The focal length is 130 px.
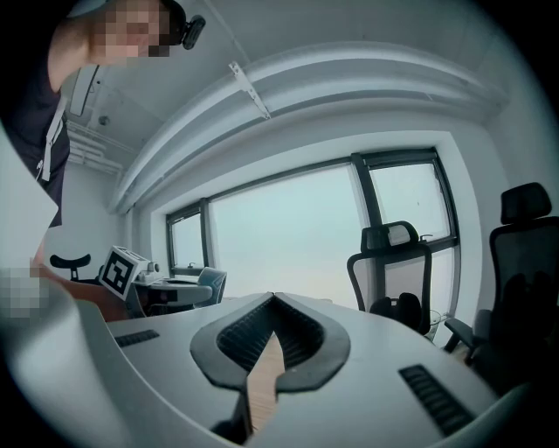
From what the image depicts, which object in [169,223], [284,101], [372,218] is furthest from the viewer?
[169,223]

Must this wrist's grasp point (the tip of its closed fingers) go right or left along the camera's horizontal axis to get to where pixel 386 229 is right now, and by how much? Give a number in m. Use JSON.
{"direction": "right", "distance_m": 0.644}

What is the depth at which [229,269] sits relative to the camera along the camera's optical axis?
1265 mm

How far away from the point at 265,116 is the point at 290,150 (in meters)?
0.286

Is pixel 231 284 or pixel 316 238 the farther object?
pixel 231 284

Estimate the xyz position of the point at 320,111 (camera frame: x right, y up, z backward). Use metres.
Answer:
(0.290, 0.798, -0.740)

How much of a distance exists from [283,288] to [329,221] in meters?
0.698

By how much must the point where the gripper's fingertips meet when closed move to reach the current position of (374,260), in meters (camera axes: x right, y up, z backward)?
(0.590, -0.167, -0.593)

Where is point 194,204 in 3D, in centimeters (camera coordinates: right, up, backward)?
(-101.7, 24.3, -140.2)

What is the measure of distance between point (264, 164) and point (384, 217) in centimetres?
103.0

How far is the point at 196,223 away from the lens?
1.416 metres

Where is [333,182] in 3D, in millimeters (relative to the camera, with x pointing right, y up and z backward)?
(450, 356, -1039)

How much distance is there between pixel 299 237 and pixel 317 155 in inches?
26.51

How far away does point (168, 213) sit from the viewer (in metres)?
1.538

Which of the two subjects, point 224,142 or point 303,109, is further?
point 224,142

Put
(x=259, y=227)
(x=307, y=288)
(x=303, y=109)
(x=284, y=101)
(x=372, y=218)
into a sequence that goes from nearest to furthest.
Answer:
(x=284, y=101)
(x=303, y=109)
(x=372, y=218)
(x=307, y=288)
(x=259, y=227)

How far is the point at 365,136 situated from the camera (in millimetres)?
715

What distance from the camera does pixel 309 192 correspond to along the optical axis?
1089 mm

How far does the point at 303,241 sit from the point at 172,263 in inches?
69.54

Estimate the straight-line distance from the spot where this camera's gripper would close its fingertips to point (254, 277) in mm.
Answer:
1187

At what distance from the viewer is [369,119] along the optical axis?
674 mm

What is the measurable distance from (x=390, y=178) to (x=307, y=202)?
0.753m

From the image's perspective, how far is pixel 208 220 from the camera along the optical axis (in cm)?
134.2

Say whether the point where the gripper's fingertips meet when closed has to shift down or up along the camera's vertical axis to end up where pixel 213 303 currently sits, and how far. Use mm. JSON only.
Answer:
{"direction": "down", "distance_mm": 71}

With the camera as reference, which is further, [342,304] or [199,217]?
[199,217]

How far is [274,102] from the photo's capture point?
2.039ft

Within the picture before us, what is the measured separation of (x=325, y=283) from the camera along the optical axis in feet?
3.301
